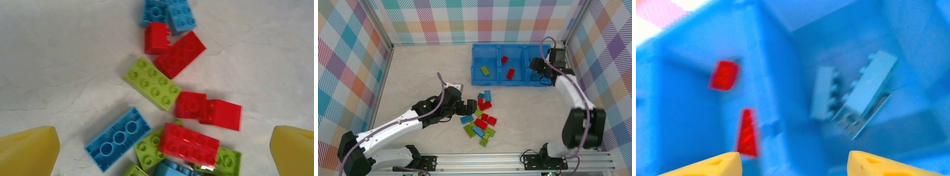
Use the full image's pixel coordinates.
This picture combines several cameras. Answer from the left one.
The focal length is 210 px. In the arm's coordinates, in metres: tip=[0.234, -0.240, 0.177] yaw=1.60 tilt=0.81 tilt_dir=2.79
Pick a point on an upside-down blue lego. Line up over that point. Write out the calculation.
Upside-down blue lego: pixel (118, 138)
Where the gripper would land: (112, 127)
Offset right in the image ≈ 0.007 m
Offset up in the image ≈ -0.011 m
Image right, in the arm's axes = (cos(yaw), sin(yaw)) = (cos(1.60), sin(1.60)) = (-0.029, 1.000)
Image up, in the arm's axes = (-sin(yaw), cos(yaw)) = (-1.000, -0.029)
Move = offset right × image right + offset up × image up = 0.007 × (-0.029, 1.000) + (-0.011) × (-1.000, -0.029) = (0.011, 0.007) m
Goal = tip + move = (0.234, -0.240) + (0.011, 0.007) = (0.245, -0.233) m
Distance to move = √(0.011² + 0.007²) = 0.013 m
Lined up to begin with (within 0.02 m)? 0.013 < 0.02, so yes
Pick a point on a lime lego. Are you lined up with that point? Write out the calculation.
Lime lego: pixel (152, 83)
Where the gripper would land: (112, 127)
Offset right in the image ≈ 0.041 m
Offset up in the image ≈ 0.048 m
Image right, in the arm's axes = (cos(yaw), sin(yaw)) = (cos(1.60), sin(1.60)) = (-0.029, 1.000)
Image up, in the arm's axes = (-sin(yaw), cos(yaw)) = (-1.000, -0.029)
Move = offset right × image right + offset up × image up = 0.041 × (-0.029, 1.000) + 0.048 × (-1.000, -0.029) = (-0.049, 0.040) m
Goal = tip + move = (0.234, -0.240) + (-0.049, 0.040) = (0.185, -0.200) m
Distance to move = √((-0.049)² + 0.040²) = 0.063 m
Lined up (within 0.02 m)? 0.063 ≥ 0.02, so no
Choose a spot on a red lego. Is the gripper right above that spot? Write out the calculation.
Red lego: pixel (189, 144)
Where the gripper would land: (112, 127)
Offset right in the image ≈ 0.079 m
Offset up in the image ≈ -0.018 m
Image right, in the arm's axes = (cos(yaw), sin(yaw)) = (cos(1.60), sin(1.60)) = (-0.029, 1.000)
Image up, in the arm's axes = (-sin(yaw), cos(yaw)) = (-1.000, -0.029)
Move = offset right × image right + offset up × image up = 0.079 × (-0.029, 1.000) + (-0.018) × (-1.000, -0.029) = (0.016, 0.080) m
Goal = tip + move = (0.234, -0.240) + (0.016, 0.080) = (0.250, -0.160) m
Distance to move = √(0.016² + 0.080²) = 0.082 m
Lined up (within 0.02 m)? 0.082 ≥ 0.02, so no
